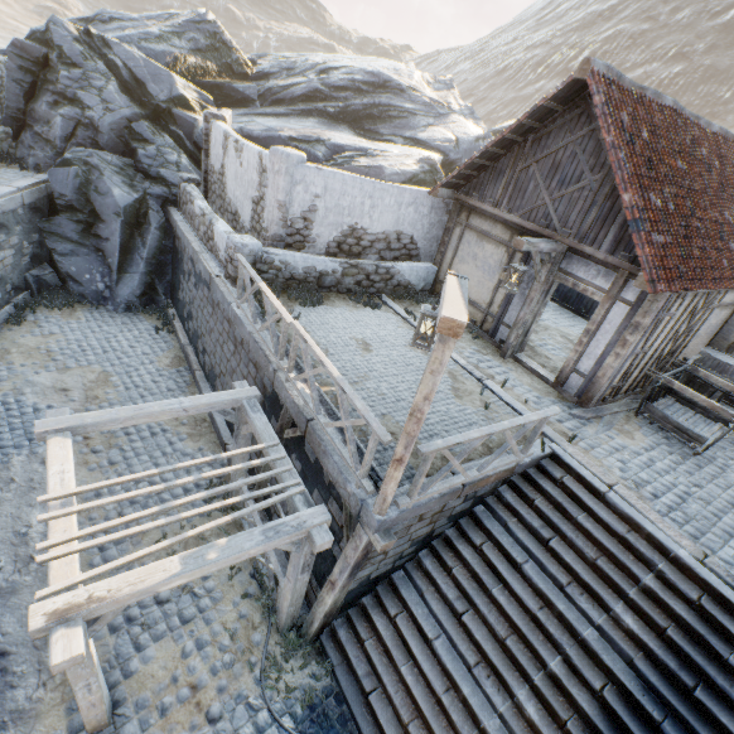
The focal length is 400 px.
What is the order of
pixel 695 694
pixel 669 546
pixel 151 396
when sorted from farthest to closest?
pixel 151 396 > pixel 669 546 > pixel 695 694

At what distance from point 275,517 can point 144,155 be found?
1355cm

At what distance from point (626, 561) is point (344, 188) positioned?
9.64 metres

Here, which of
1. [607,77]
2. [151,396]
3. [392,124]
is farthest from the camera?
[392,124]

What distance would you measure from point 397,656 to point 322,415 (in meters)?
3.99

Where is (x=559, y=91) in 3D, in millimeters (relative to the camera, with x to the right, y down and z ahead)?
(3677, -5285, 7826)

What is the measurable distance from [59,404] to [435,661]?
1014 cm

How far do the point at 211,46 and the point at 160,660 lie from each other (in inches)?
1000

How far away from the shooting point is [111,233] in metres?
13.5

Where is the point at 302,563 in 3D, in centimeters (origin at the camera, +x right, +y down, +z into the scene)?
(-93, 280, 575)

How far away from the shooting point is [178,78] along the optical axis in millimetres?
15548

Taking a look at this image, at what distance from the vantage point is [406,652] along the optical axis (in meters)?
6.50

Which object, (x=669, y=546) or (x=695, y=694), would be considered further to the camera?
(x=669, y=546)

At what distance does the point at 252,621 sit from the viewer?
698cm

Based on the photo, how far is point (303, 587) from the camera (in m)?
6.23

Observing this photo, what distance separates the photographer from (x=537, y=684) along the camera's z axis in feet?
18.8

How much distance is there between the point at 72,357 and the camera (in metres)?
11.4

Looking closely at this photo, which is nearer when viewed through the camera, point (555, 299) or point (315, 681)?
point (315, 681)

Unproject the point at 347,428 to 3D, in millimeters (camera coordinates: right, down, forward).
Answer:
(-286, 875, 5786)

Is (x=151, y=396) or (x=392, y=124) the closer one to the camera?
(x=151, y=396)

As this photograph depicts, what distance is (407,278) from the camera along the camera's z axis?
11976 mm

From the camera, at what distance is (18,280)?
1259 centimetres

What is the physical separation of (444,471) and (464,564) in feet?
8.05
